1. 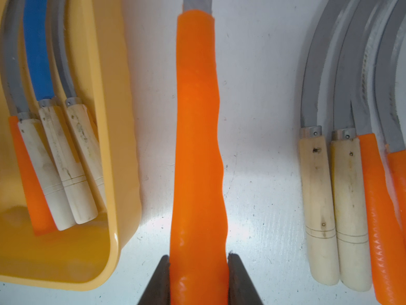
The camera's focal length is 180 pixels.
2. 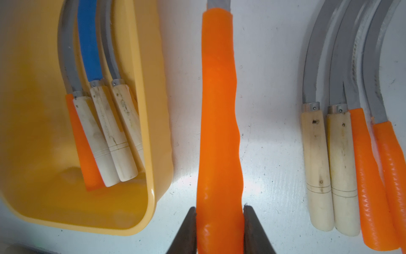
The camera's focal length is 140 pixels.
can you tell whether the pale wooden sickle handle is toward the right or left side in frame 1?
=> Right
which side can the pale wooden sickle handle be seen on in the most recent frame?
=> Right
